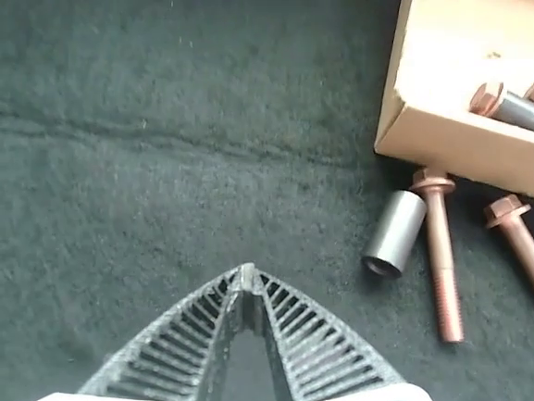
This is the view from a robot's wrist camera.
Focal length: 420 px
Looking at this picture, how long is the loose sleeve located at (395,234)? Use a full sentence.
From one end to the other, the loose sleeve located at (395,234) is roughly 3.9 cm.
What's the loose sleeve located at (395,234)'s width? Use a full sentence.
The loose sleeve located at (395,234) has a width of 1.7 cm.
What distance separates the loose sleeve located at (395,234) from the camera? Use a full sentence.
The z-distance from the camera to the loose sleeve located at (395,234) is 17.6 cm.
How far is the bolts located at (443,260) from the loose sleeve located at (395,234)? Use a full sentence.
The actual distance between the bolts located at (443,260) and the loose sleeve located at (395,234) is close to 2.5 cm.
